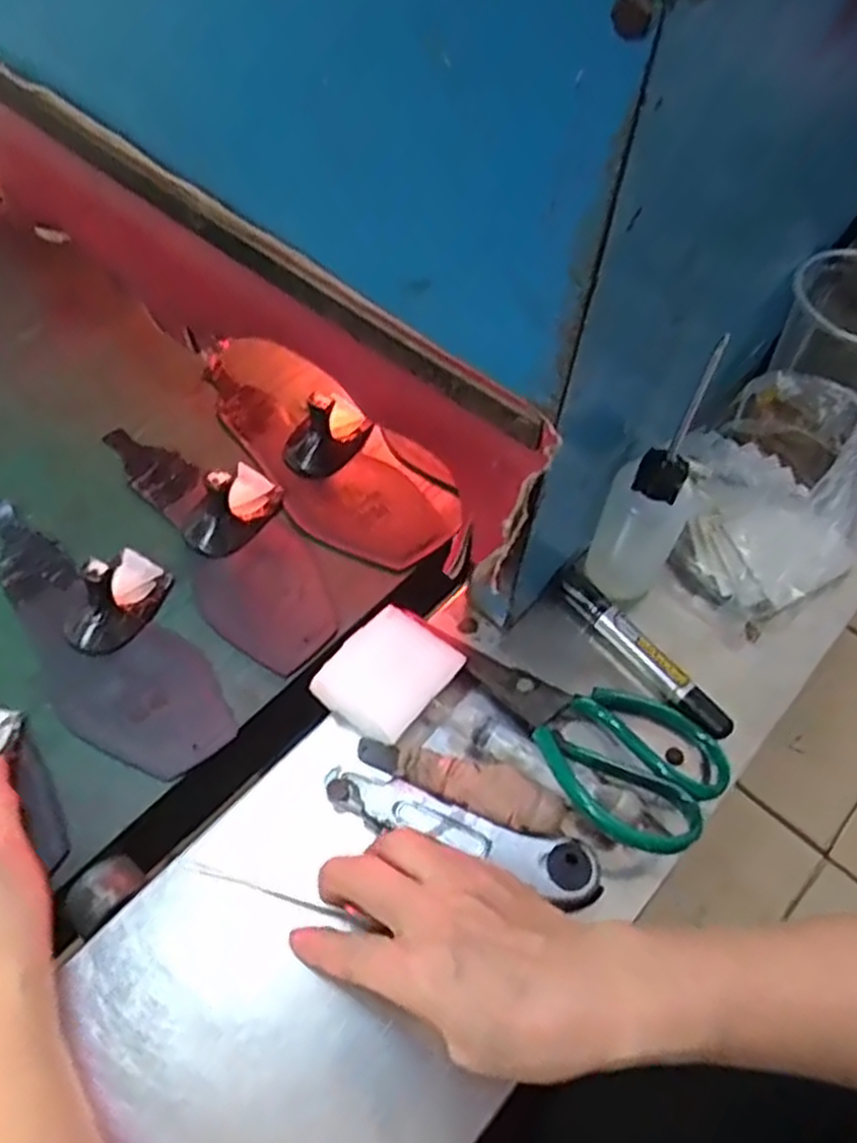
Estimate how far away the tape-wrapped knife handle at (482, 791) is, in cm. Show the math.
Opposite edges: (362, 737), (607, 846)
Physical size across the view ≈ 14.7 cm
Apparent size = √((607 - 362)² + (846 - 737)²) = 268 px
Focal length ≈ 800 px
Distance from the camera = focal length × physical size / apparent size = 800 × 14.7 / 268 = 43.9 cm
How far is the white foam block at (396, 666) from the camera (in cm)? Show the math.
Opposite edges: (426, 626), (342, 719)
Physical size across the view ≈ 7.3 cm
Apparent size = √((426 - 342)² + (719 - 626)²) = 125 px
Distance from the camera = focal length × physical size / apparent size = 800 × 7.3 / 125 = 46.7 cm
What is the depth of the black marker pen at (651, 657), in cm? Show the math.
Opposite edges: (560, 576), (725, 739)
Physical size across the view ≈ 14.2 cm
Apparent size = √((725 - 560)² + (739 - 576)²) = 232 px
Distance from the camera = focal length × physical size / apparent size = 800 × 14.2 / 232 = 49.0 cm
